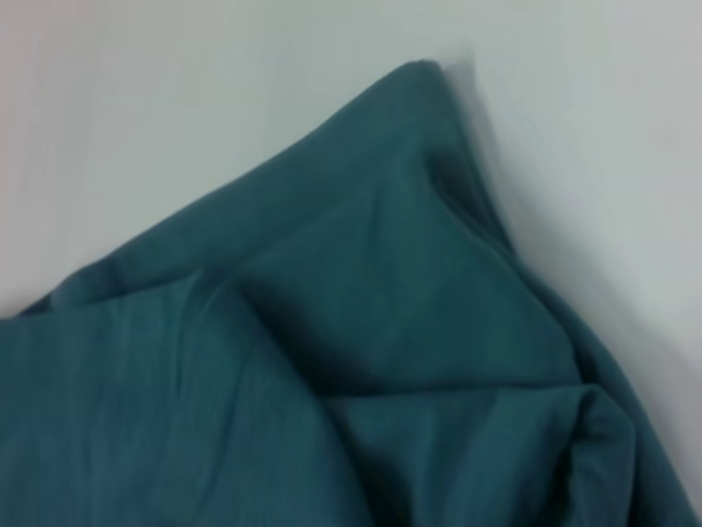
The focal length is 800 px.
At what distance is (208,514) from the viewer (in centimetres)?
25.9

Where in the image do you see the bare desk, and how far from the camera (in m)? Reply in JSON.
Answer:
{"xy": [616, 97], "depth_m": 0.235}

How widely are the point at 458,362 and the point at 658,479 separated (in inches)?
2.47

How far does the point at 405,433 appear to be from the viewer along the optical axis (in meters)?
0.222

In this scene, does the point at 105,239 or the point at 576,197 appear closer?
the point at 576,197

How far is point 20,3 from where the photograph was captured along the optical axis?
0.409 m

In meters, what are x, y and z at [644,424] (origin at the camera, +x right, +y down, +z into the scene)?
(0.073, 0.040, 0.200)

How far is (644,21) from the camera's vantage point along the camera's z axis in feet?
0.776

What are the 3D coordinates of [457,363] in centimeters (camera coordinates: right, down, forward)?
(3.1, 2.9, 23.4)

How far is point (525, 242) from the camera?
23.9 cm

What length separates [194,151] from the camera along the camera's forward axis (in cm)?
32.1

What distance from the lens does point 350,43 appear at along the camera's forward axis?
293 mm

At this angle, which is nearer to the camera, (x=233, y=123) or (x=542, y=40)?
(x=542, y=40)

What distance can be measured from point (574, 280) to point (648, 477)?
2.30 inches

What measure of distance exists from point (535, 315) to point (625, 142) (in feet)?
0.186

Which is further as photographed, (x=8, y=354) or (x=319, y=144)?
(x=8, y=354)

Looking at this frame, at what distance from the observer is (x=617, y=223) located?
226mm
